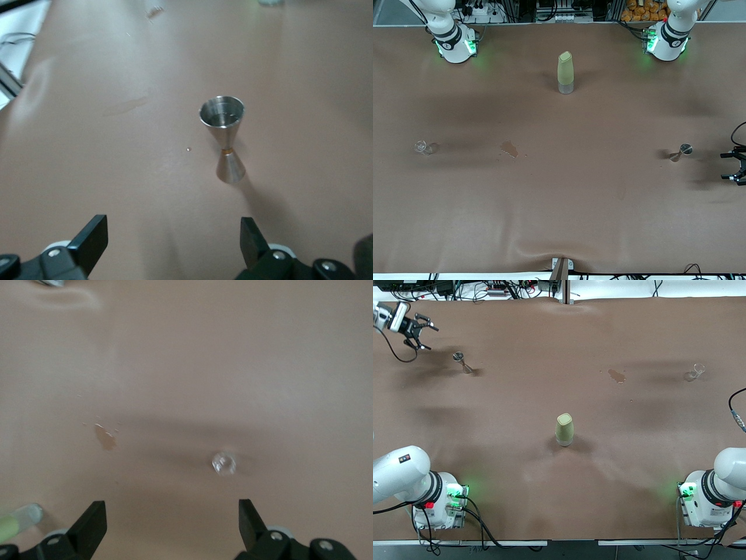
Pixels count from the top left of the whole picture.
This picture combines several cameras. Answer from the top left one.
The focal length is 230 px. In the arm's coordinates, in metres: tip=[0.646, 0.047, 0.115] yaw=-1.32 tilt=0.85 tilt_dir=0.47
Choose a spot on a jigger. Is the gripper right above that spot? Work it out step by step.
Jigger: pixel (224, 137)
Spot straight below the gripper: (206, 268)
Gap right in the picture ≈ 0.045 m
Gap up in the picture ≈ 0.103 m
Picture right, in the arm's axes = (cos(yaw), sin(yaw)) = (cos(-1.32), sin(-1.32)) = (0.248, -0.969)
Picture up, in the arm's axes = (-sin(yaw), cos(yaw)) = (0.969, 0.248)
Move = gap right · picture right + gap up · picture up = 0.045 · (0.248, -0.969) + 0.103 · (0.969, 0.248) = (0.111, -0.018) m
New position = tip + move = (0.646, 0.047) + (0.111, -0.018) = (0.757, 0.029) m
Distance to move = √(0.111² + (-0.018)²) = 0.112 m
Lined up (within 0.02 m)? 0.112 ≥ 0.02, so no
